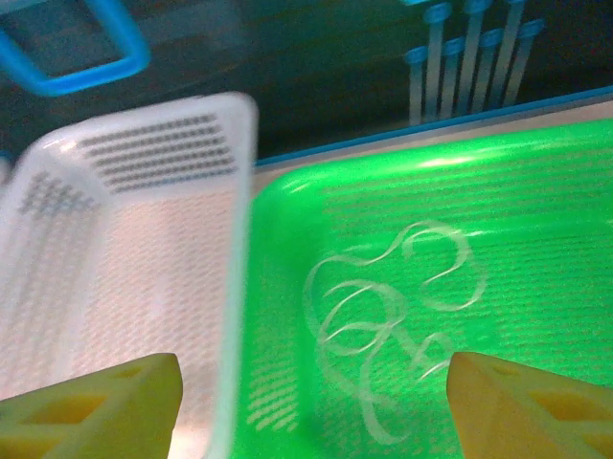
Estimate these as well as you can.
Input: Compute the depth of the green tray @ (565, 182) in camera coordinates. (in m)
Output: 0.311 metres
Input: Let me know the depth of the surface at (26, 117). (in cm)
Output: 40.8 centimetres
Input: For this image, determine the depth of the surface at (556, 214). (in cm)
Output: 33.7 centimetres
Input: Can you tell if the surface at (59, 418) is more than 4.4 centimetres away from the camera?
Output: yes
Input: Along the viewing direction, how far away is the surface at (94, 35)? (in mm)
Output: 340 millimetres
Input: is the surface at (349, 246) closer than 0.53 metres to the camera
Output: yes
